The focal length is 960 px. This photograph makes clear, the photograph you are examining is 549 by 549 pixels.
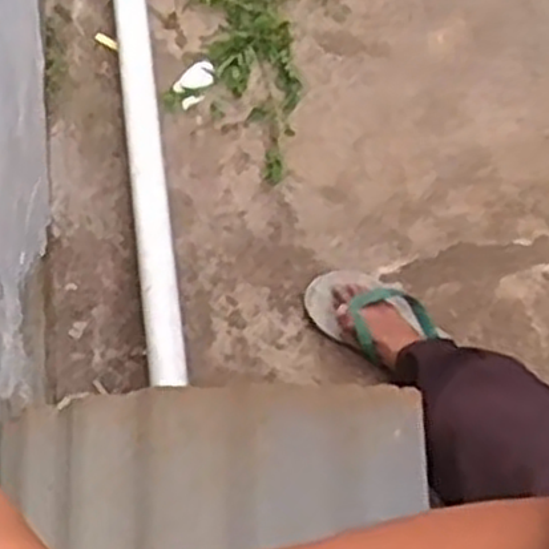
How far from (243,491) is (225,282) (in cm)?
67.4

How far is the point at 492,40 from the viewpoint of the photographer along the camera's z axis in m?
1.484

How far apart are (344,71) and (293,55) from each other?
0.083 metres

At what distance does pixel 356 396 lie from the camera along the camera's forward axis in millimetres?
730

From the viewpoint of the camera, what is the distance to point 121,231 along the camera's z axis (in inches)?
55.35

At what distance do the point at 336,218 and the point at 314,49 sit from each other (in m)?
0.269

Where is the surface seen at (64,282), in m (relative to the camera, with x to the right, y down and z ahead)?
(-0.302, 0.011, 1.365)

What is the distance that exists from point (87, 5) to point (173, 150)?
0.277 m

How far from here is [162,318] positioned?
1.236m

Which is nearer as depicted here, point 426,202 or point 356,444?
point 356,444

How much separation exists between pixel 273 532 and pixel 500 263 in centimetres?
79.9

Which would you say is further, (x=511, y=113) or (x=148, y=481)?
(x=511, y=113)

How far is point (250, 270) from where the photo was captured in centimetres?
139.4

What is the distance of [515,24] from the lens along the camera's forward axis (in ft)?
4.928

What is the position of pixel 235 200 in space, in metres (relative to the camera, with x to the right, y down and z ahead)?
(-0.058, -0.110, 1.413)

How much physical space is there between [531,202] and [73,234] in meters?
0.677

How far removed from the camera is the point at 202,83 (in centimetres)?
144.0

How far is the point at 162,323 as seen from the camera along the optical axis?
1.235 m

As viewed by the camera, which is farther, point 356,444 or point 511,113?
point 511,113

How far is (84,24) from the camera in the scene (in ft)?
4.806

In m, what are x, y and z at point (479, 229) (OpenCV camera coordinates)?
(0.298, -0.068, 1.438)
